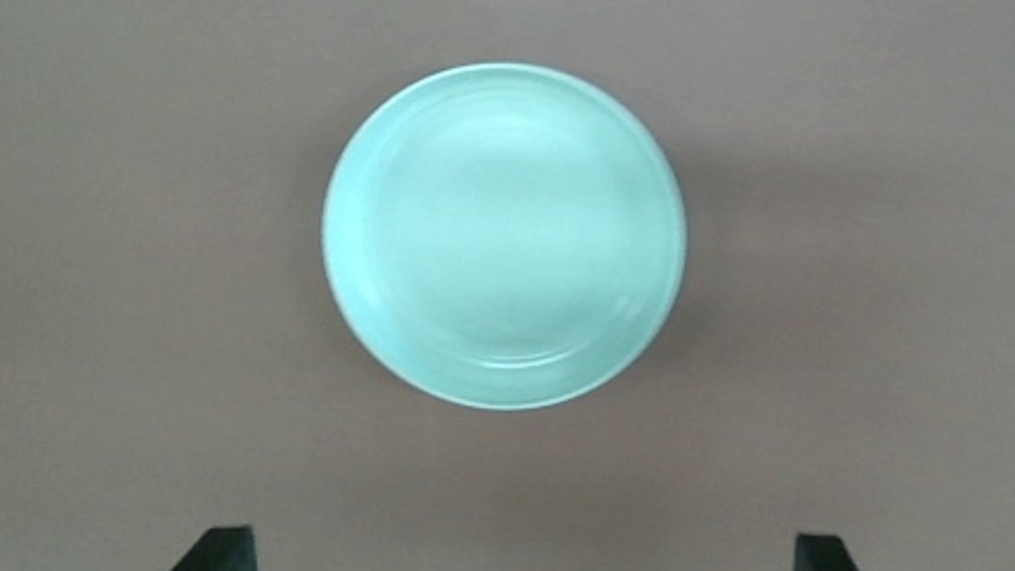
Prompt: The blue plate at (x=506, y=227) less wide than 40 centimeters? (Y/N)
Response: Y.

